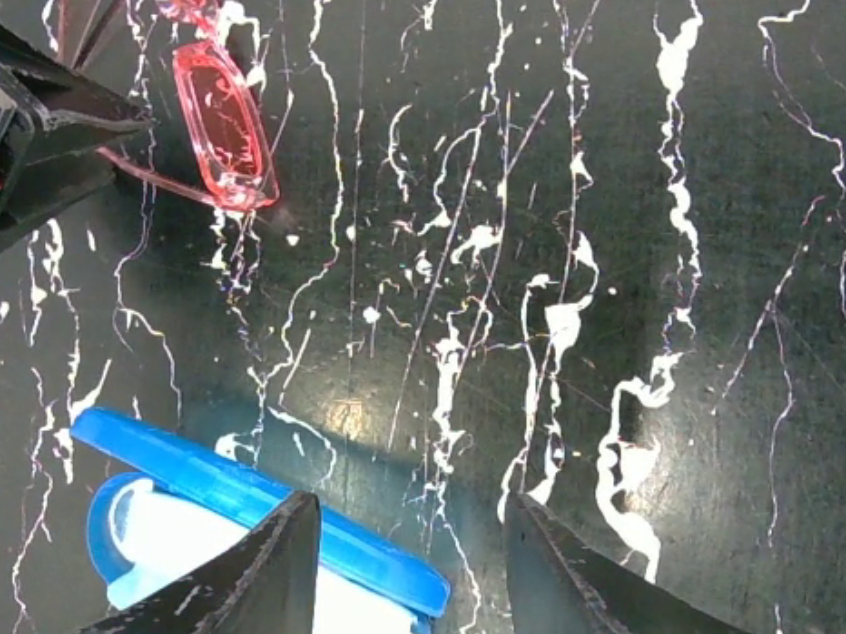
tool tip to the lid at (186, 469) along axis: 6.6 centimetres
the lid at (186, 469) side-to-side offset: left 7.9 centimetres
